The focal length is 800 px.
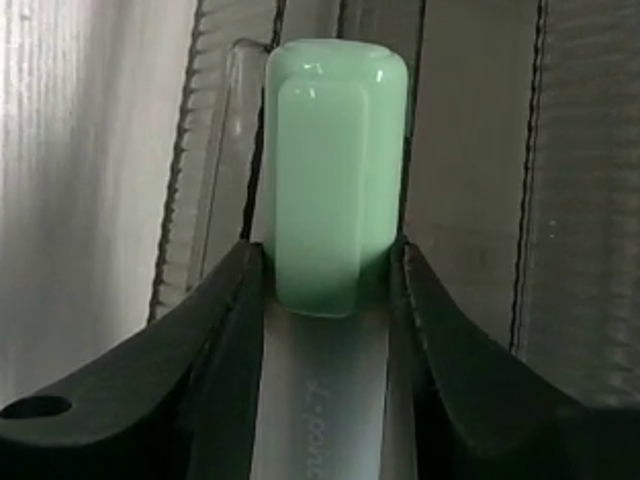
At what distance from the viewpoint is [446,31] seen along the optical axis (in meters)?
0.270

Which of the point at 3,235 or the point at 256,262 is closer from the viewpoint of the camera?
the point at 256,262

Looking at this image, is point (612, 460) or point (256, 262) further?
point (256, 262)

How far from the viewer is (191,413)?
0.082 metres

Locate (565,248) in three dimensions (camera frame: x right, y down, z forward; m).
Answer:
(0.057, 0.002, 0.185)

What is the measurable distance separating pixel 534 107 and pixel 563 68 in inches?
0.49

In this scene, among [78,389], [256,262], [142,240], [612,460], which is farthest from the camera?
[142,240]

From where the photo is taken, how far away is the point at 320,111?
13.1cm

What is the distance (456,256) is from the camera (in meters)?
0.312

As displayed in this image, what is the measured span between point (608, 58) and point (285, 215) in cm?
8.9

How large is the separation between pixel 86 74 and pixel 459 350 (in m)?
0.189

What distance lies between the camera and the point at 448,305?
0.112m

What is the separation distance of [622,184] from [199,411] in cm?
12.1

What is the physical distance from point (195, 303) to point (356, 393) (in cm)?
4.6

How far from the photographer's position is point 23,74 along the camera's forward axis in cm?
24.0

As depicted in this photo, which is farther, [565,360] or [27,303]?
[27,303]

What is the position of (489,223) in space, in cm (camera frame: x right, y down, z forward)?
(6.6, -0.7, 31.0)

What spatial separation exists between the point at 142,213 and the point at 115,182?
1.3cm

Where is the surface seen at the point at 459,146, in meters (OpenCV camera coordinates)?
(0.053, -0.036, 0.301)

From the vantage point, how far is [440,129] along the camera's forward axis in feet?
0.977

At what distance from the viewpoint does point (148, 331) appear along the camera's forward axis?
102 mm

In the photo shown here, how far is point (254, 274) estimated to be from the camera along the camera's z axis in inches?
5.10

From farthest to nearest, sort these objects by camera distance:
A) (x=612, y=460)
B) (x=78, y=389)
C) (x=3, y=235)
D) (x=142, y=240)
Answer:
(x=142, y=240) > (x=3, y=235) > (x=78, y=389) > (x=612, y=460)
